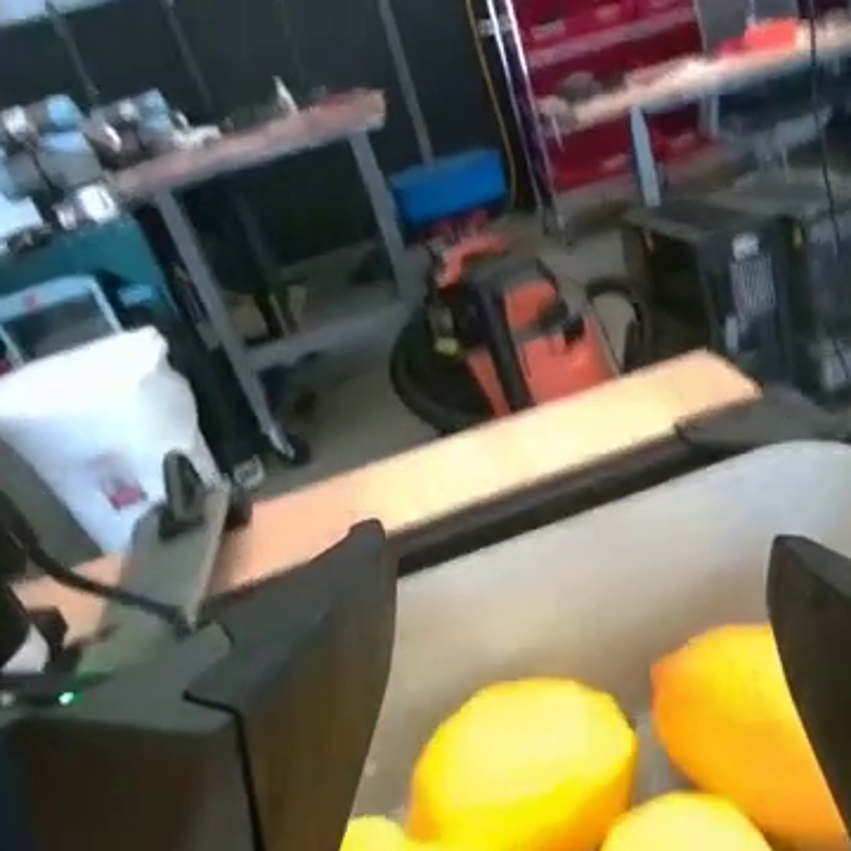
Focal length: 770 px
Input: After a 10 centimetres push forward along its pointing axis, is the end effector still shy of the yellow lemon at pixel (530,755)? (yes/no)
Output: no
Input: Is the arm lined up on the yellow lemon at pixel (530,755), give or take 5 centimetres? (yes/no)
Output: no
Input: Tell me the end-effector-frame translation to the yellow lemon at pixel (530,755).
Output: 0.9 centimetres to the left, 9.2 centimetres down and 6.0 centimetres forward
